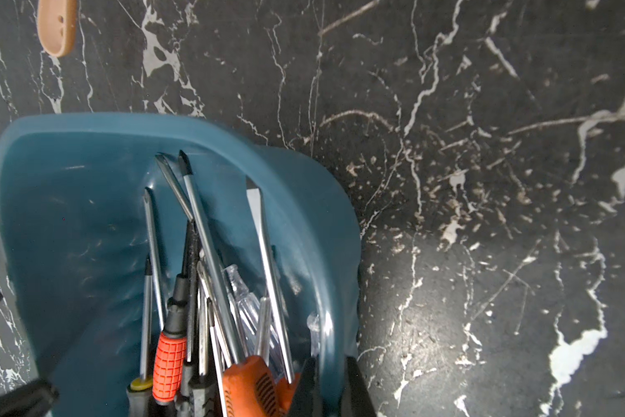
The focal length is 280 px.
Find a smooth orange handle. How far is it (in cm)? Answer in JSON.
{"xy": [249, 390], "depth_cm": 11.6}
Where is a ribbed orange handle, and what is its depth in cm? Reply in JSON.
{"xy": [169, 356], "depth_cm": 15.0}
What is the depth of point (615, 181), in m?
0.101
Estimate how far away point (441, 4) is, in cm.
10.8
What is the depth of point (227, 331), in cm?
13.6
